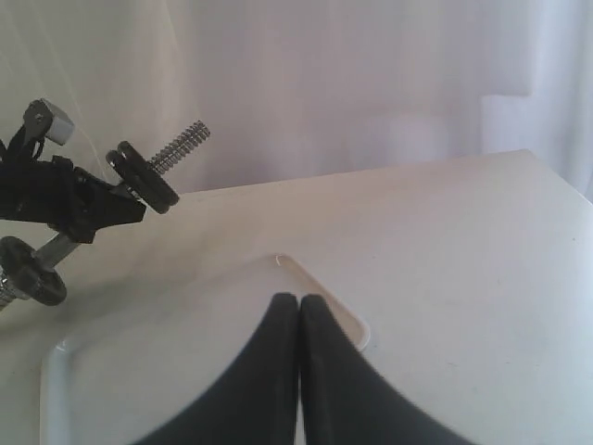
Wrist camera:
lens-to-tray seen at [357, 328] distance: 16.5 inches
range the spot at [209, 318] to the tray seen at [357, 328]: 6.1 inches
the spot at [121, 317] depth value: 19.8 inches
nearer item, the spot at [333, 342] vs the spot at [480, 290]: the spot at [333, 342]
